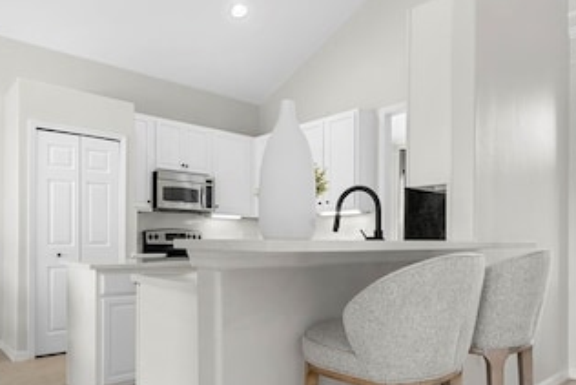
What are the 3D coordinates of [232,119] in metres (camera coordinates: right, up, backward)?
(-0.70, 0.88, -5.94)

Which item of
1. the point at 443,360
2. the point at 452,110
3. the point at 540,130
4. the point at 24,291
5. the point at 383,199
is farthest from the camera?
the point at 383,199

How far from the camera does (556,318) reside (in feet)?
9.43

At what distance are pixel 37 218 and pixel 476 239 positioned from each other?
3.41 m

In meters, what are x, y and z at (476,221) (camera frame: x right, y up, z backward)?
(0.92, -0.16, -2.21)

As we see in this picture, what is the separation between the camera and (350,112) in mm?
4766

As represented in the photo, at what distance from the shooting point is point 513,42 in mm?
2608

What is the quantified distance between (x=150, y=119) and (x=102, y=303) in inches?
100.0

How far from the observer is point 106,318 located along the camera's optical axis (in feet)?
8.71

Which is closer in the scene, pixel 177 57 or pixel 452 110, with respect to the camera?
pixel 452 110

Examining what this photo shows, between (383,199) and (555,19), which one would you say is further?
(383,199)

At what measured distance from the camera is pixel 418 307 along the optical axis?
1086 mm

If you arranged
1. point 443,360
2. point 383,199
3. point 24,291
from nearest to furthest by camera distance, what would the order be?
point 443,360, point 24,291, point 383,199

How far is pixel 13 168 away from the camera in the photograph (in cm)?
390

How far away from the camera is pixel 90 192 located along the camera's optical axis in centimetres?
409

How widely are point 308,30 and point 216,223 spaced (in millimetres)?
2454

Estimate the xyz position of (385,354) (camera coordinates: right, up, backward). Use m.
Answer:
(0.24, -0.41, -1.09)

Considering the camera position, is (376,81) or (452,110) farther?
(376,81)

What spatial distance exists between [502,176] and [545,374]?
1.35 meters

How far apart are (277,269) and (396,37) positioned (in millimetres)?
4144

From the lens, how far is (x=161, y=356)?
1515 millimetres

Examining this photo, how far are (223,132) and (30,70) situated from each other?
1.96 m

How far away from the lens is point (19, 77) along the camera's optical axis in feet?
14.1
